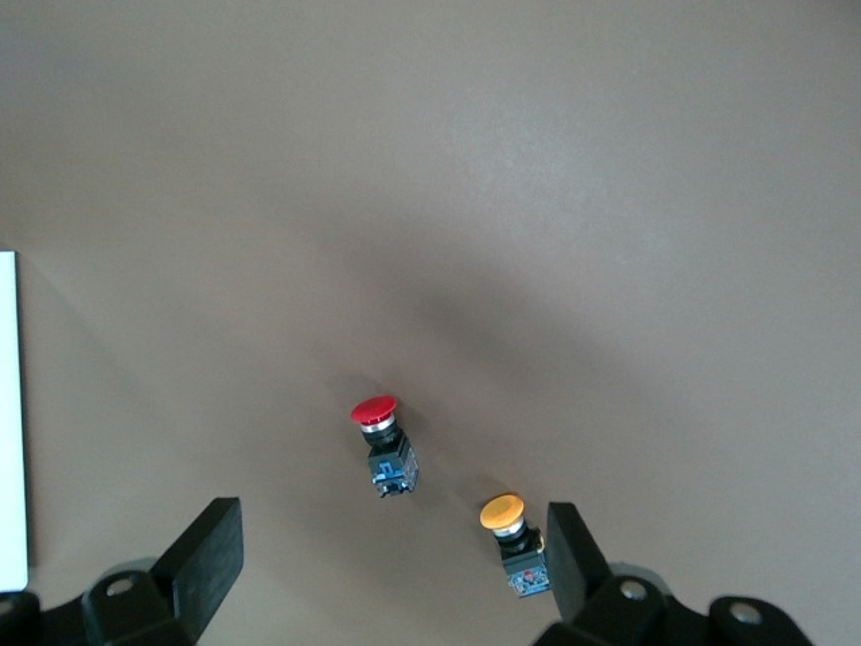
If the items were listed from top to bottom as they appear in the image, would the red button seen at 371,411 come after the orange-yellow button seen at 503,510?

no

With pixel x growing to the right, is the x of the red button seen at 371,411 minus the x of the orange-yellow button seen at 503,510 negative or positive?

negative

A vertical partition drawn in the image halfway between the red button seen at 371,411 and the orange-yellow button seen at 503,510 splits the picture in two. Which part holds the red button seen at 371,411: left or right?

left

